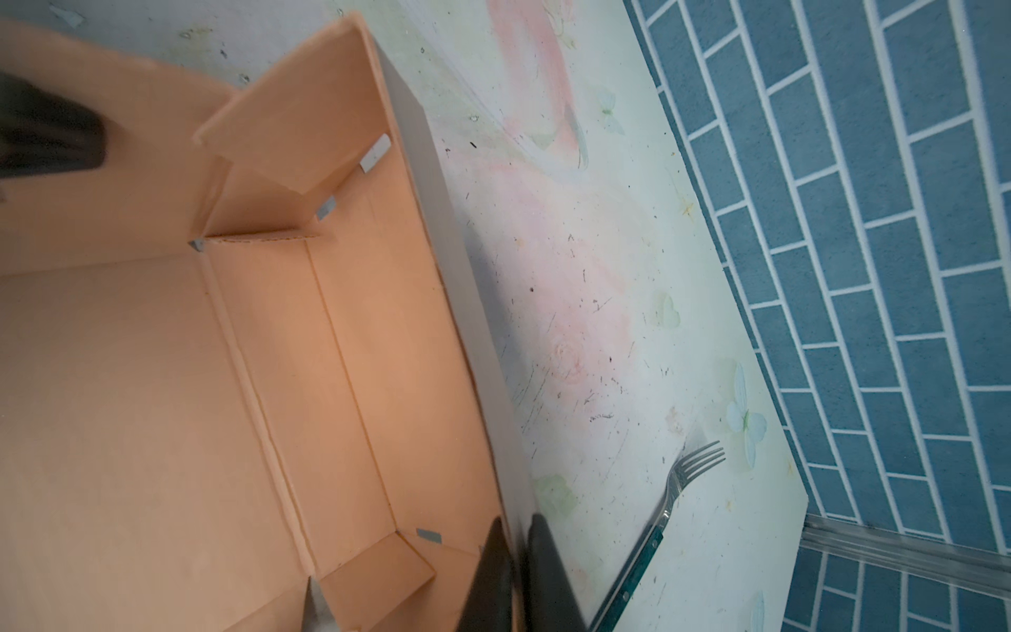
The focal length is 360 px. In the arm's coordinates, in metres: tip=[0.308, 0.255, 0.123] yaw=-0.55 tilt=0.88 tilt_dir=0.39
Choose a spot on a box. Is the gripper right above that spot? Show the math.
Box: pixel (257, 428)
Where the gripper would land: (396, 481)
Gap right in the picture ~ -0.055 m
Gap up in the picture ~ 0.023 m
Picture right, in the arm's axes = (cos(yaw), sin(yaw)) = (cos(-0.55), sin(-0.55)) = (0.853, -0.523)
Picture up, in the arm's axes = (-sin(yaw), cos(yaw)) = (0.523, 0.853)
Move = gap right * picture right + gap up * picture up = -0.055 * (0.853, -0.523) + 0.023 * (0.523, 0.853) = (-0.035, 0.048) m
Goal = tip + move = (0.308, 0.255) + (-0.035, 0.048) = (0.273, 0.303) m
Length of the move = sqrt((-0.035)**2 + 0.048**2) = 0.059 m
Lined up (within 0.02 m)? 0.059 >= 0.02, so no
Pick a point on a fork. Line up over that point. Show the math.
Fork: pixel (700, 459)
Where the gripper would land: (396, 481)
Gap right in the picture ~ 0.299 m
Gap up in the picture ~ -0.014 m (measured in the arm's xy plane; from this camera angle, the point appears above the landing spot)
Picture right, in the arm's axes = (cos(yaw), sin(yaw)) = (cos(-0.55), sin(-0.55)) = (0.853, -0.523)
Picture up, in the arm's axes = (-sin(yaw), cos(yaw)) = (0.523, 0.853)
Move = gap right * picture right + gap up * picture up = 0.299 * (0.853, -0.523) + (-0.014) * (0.523, 0.853) = (0.248, -0.168) m
Goal = tip + move = (0.308, 0.255) + (0.248, -0.168) = (0.556, 0.087) m
Length of the move = sqrt(0.248**2 + (-0.168)**2) = 0.300 m
Lined up before the move (within 0.02 m)? 0.300 >= 0.02, so no
